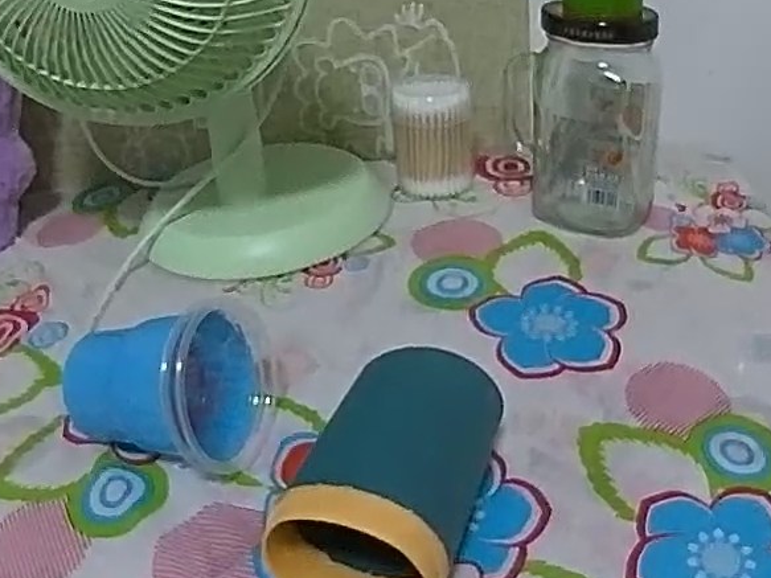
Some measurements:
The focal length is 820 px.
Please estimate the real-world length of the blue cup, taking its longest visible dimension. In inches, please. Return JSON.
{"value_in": 4}
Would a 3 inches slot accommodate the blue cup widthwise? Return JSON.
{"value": true}
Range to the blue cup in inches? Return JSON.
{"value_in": 13}
